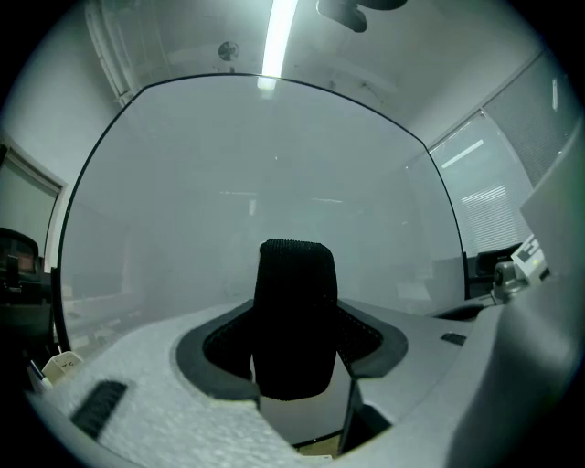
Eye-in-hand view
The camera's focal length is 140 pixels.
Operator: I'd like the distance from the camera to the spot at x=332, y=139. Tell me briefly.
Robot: Roughly 24.0 cm.
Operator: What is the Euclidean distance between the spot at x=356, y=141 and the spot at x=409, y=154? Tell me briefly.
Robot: approx 26.4 cm
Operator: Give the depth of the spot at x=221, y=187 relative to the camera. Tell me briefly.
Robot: 15.9 cm.
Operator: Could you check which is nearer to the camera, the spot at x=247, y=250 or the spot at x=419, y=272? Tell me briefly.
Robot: The spot at x=247, y=250, by the look of it.
